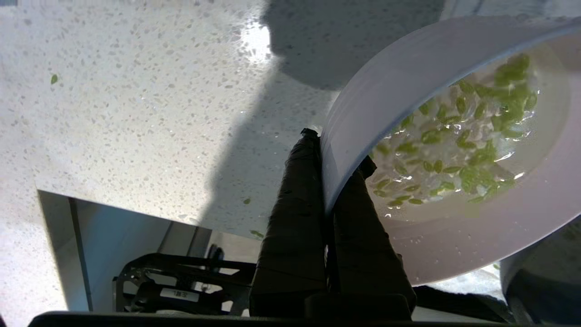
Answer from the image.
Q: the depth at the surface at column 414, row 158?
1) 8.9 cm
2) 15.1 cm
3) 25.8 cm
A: 2
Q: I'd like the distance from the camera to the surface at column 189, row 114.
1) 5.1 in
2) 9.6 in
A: 2
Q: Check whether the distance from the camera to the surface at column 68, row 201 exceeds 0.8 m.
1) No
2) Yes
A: 1
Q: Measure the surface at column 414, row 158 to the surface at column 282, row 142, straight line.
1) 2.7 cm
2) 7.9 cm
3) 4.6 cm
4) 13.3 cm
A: 4
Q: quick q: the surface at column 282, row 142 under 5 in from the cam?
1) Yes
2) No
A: 2
